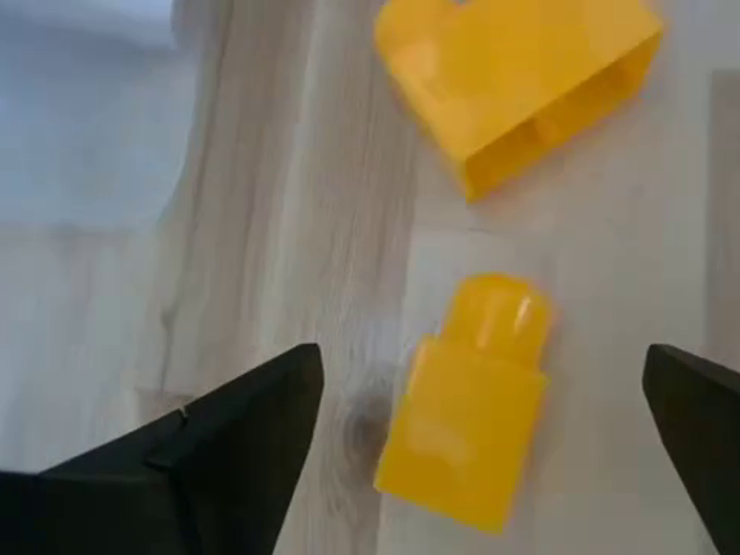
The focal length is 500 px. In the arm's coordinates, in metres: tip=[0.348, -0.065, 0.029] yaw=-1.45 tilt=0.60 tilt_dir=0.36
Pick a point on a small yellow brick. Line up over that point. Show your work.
Small yellow brick: at (466, 409)
Going straight down, the gripper lands at: (495, 373)
Error right in the picture: about -0.007 m
Error up in the picture: about -0.008 m
Picture right, in the arm's axes = (cos(yaw), sin(yaw)) = (cos(-1.45), sin(-1.45)) = (0.121, -0.993)
Picture up, in the arm's axes = (-sin(yaw), cos(yaw)) = (0.993, 0.121)
Move = error right * picture right + error up * picture up = -0.007 * (0.121, -0.993) + (-0.008) * (0.993, 0.121) = (-0.009, 0.006) m
New position = tip + move = (0.348, -0.065) + (-0.009, 0.006) = (0.339, -0.059) m
Distance to move = sqrt((-0.009)^2 + 0.006^2) = 0.011 m
Lined up before the move (within 0.02 m)? 0.011 < 0.02, so yes
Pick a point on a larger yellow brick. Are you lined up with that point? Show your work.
Larger yellow brick: at (518, 77)
Going straight down, the gripper lands at: (495, 373)
Error right in the picture: about 0.009 m
Error up in the picture: about 0.072 m
Picture right, in the arm's axes = (cos(yaw), sin(yaw)) = (cos(-1.45), sin(-1.45)) = (0.121, -0.993)
Picture up, in the arm's axes = (-sin(yaw), cos(yaw)) = (0.993, 0.121)
Move = error right * picture right + error up * picture up = 0.009 * (0.121, -0.993) + 0.072 * (0.993, 0.121) = (0.073, 0.000) m
New position = tip + move = (0.348, -0.065) + (0.073, 0.000) = (0.421, -0.065) m
Distance to move = sqrt(0.073^2 + 0.000^2) = 0.073 m
Lined up (within 0.02 m)? 0.073 >= 0.02, so no
